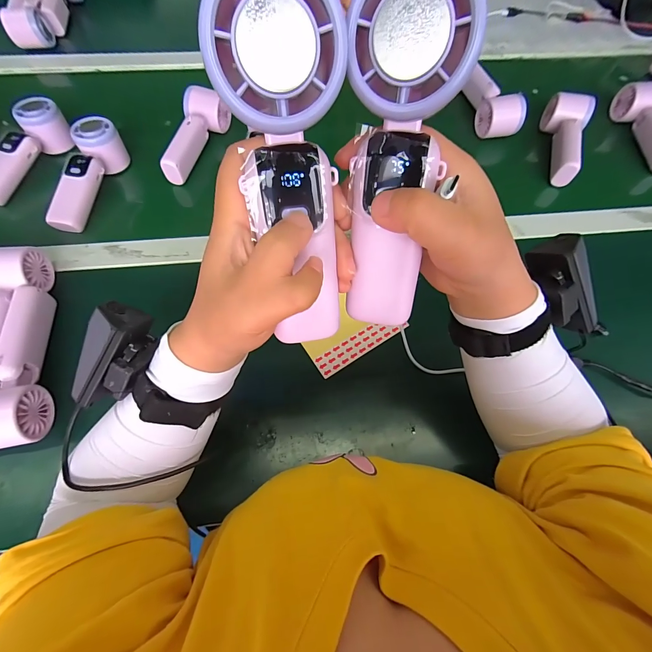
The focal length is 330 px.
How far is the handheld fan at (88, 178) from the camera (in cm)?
44.6
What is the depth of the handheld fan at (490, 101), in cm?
55.0
